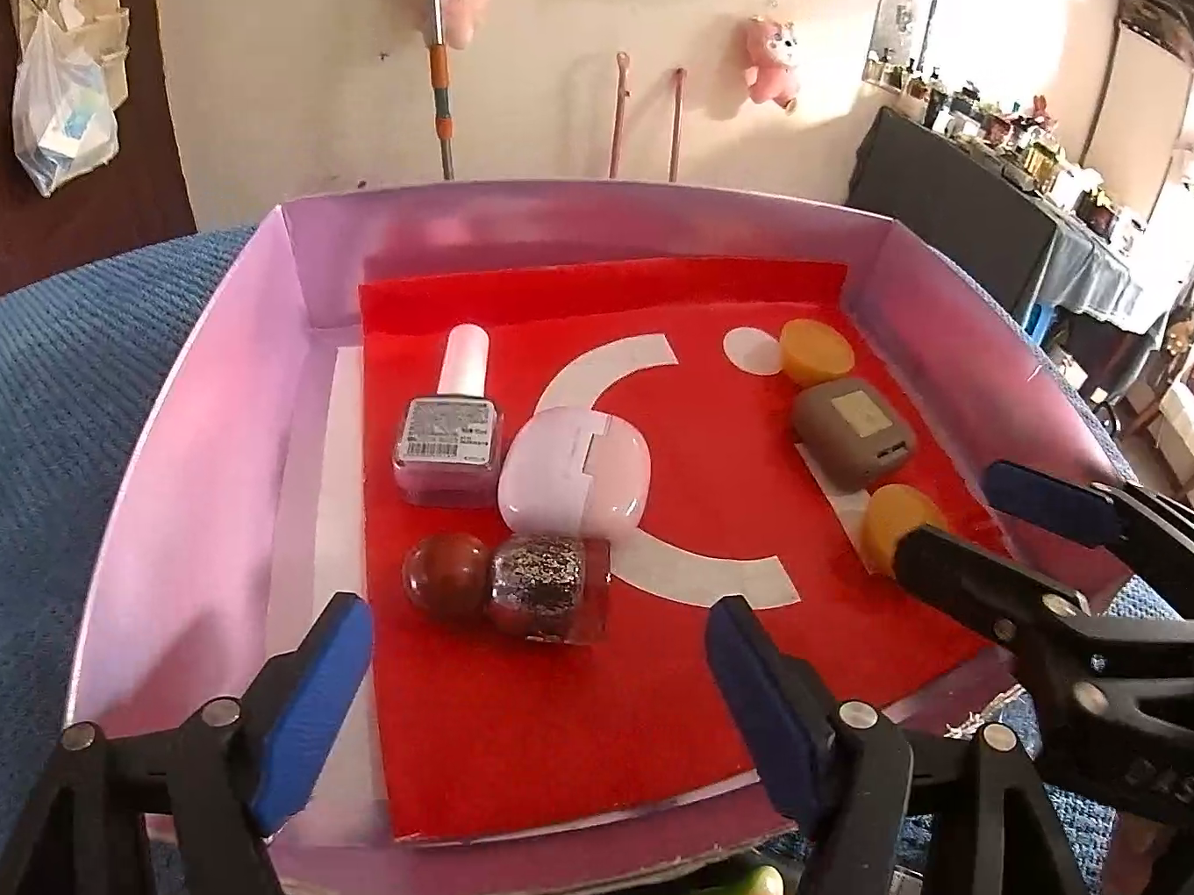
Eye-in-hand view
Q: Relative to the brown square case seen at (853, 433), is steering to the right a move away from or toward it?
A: Toward
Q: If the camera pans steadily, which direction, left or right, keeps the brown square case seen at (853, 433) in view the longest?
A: Right
